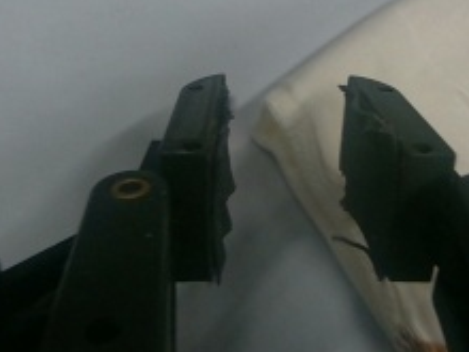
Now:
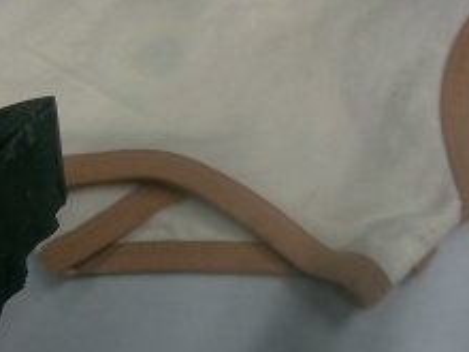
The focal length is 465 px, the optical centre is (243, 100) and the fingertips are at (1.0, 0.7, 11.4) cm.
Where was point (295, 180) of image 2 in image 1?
out of view
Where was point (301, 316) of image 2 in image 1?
out of view
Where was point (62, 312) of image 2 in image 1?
out of view
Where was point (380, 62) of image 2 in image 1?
out of view
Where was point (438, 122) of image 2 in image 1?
out of view
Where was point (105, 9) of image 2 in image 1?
out of view
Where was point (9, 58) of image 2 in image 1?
[439, 106]
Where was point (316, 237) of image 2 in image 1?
out of view
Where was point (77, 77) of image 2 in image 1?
out of view
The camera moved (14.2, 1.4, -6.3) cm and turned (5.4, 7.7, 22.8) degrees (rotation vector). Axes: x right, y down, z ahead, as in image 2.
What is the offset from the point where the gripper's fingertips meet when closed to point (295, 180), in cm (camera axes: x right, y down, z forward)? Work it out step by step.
Match in image 1: out of view, so can't triangulate
Depth by eye ≈ 17.2 cm
Right of the camera = (x - centre x) × depth / focal length = (295 - 243) × 17.2 / 465 = 1.9 cm
Down from the camera = (y - centre y) × depth / focal length = (180 - 100) × 17.2 / 465 = 3.0 cm
From the fingertips = (right, down, depth) - fingertips = (1.9, 3.0, 17.2) - (1.0, 0.7, 11.4) = (0.9, 2.3, 5.8) cm
Would closing now pinch that exact spot? no
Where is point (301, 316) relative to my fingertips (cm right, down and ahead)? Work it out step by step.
Match in image 1: out of view, so can't triangulate
Depth by eye ≈ 14.6 cm
Right of the camera = (x - centre x) × depth / focal length = (301 - 243) × 14.6 / 465 = 1.8 cm
Down from the camera = (y - centre y) × depth / focal length = (316 - 100) × 14.6 / 465 = 6.8 cm
From the fingertips = (right, down, depth) - fingertips = (1.8, 6.8, 14.6) - (1.0, 0.7, 11.4) = (0.8, 6.1, 3.2) cm
Would closing now pinch that exact spot? no
